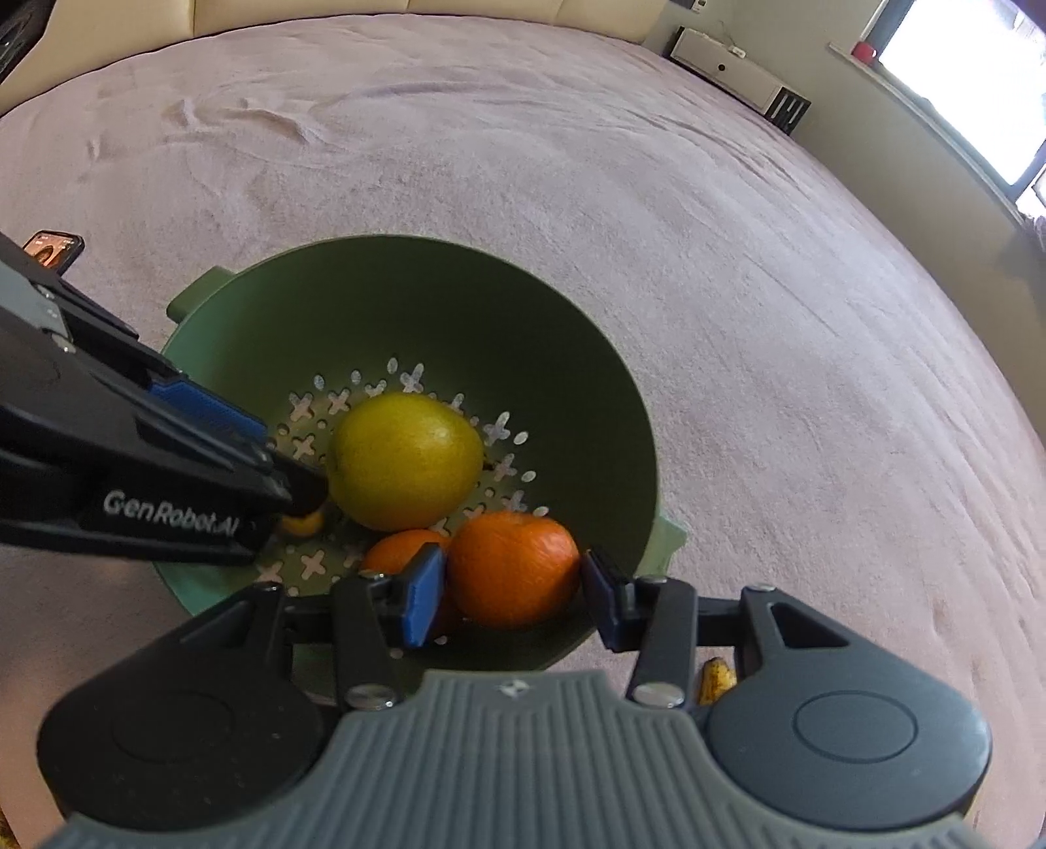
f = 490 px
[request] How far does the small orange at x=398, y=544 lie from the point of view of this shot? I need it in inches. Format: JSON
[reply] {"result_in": 7.1}
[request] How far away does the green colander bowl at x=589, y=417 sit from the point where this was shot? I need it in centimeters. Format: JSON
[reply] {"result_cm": 22.2}
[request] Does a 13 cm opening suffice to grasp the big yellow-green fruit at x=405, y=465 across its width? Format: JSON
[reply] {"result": true}
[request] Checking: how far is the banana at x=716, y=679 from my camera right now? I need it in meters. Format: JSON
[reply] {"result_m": 0.213}
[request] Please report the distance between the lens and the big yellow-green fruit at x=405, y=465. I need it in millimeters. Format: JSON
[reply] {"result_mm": 190}
